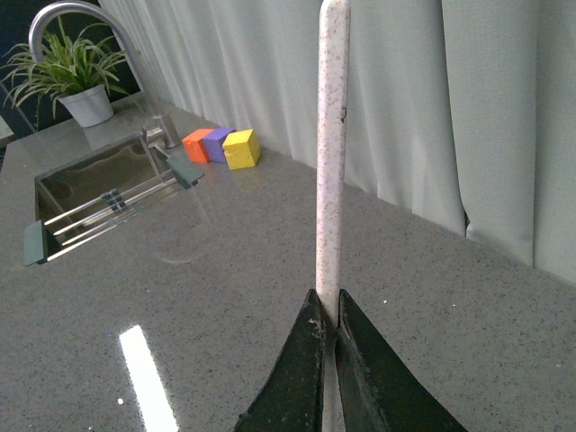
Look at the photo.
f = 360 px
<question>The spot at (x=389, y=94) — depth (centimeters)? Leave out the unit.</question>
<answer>45</answer>
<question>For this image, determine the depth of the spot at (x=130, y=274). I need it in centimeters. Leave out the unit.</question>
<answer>58</answer>
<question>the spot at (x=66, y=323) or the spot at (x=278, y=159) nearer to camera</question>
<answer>spot at (x=66, y=323)</answer>
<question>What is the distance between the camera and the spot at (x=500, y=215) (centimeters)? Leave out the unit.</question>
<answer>39</answer>
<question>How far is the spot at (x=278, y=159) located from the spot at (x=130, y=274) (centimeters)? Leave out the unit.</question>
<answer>38</answer>
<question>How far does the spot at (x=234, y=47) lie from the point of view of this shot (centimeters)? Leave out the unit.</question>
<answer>71</answer>
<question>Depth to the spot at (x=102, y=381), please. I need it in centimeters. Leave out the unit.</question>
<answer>42</answer>
